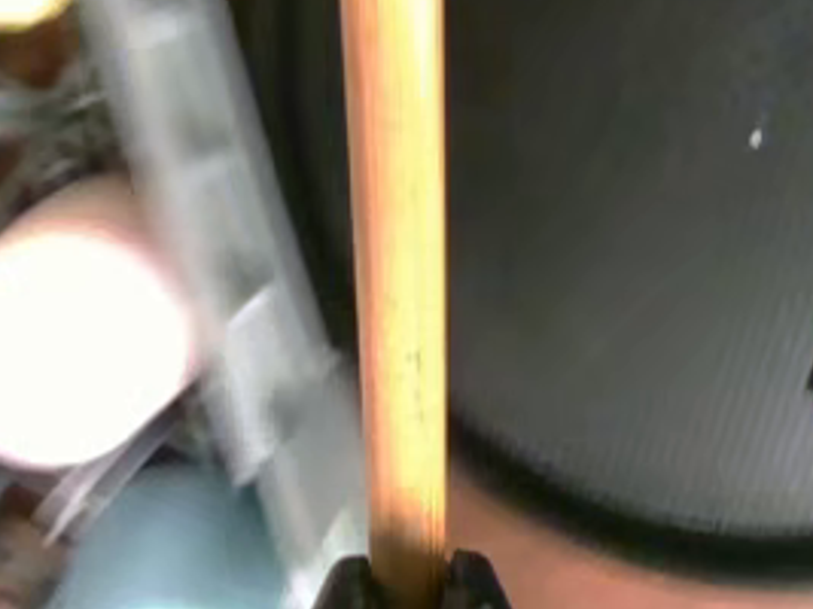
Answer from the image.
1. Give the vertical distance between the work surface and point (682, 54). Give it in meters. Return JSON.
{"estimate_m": 0.00}
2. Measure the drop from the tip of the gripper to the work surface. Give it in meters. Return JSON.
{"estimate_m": 0.25}
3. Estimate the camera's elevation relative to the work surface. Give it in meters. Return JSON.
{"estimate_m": 0.34}
